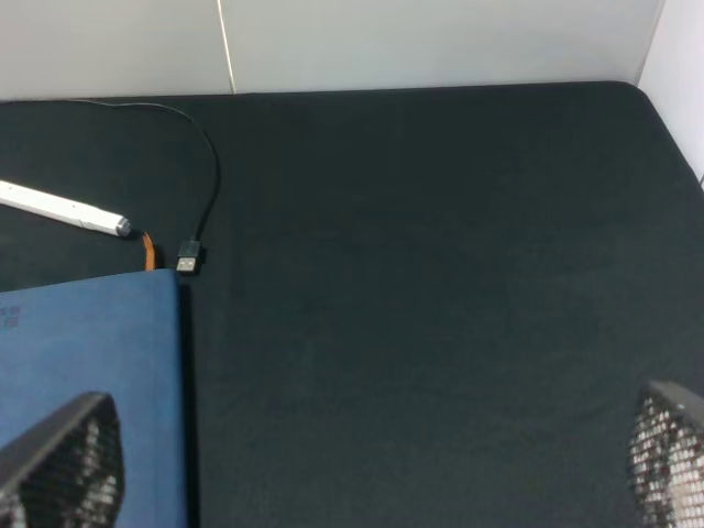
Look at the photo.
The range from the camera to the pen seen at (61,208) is 19.6 inches.
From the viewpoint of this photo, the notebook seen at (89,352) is 15.5 inches away.
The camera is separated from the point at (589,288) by 17.7 inches.
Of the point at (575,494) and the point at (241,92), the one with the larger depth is the point at (241,92).
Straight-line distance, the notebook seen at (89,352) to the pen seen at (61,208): 6.1 inches.
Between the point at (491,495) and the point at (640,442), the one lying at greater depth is the point at (491,495).
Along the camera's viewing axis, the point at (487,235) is 19.1 inches out.
